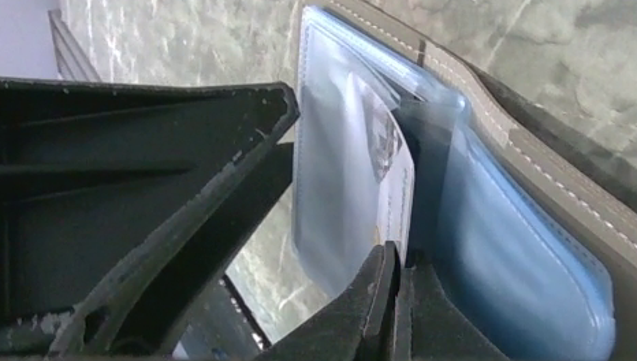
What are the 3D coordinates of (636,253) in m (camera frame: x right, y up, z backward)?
(0.057, -0.013, -0.099)

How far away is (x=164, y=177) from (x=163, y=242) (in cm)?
2.1

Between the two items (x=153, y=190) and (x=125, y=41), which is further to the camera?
(x=125, y=41)

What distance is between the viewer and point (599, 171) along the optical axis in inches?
4.23

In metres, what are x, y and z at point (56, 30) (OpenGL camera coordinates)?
(-0.260, 0.152, -0.655)

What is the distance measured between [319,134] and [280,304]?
0.382 feet

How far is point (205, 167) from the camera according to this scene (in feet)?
0.563

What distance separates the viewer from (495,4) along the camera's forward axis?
0.401ft

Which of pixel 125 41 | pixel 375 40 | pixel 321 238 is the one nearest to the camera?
pixel 375 40

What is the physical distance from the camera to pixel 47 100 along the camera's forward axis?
0.167m

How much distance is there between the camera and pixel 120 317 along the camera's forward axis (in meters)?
0.154

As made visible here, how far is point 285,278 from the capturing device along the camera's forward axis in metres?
0.267

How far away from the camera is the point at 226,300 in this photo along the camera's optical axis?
1.154 ft

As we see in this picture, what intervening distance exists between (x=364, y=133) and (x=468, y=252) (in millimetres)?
48

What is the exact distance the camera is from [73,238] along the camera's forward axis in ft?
0.530

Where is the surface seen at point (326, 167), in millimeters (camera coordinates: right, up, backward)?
(3, 4, -191)

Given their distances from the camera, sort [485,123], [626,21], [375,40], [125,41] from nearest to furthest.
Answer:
[626,21]
[485,123]
[375,40]
[125,41]

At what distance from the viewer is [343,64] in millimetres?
166

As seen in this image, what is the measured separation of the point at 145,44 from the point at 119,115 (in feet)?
0.714

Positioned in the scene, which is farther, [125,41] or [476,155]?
[125,41]

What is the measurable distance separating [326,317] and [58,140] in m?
0.107

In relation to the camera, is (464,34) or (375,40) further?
(375,40)

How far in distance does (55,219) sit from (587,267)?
0.130m
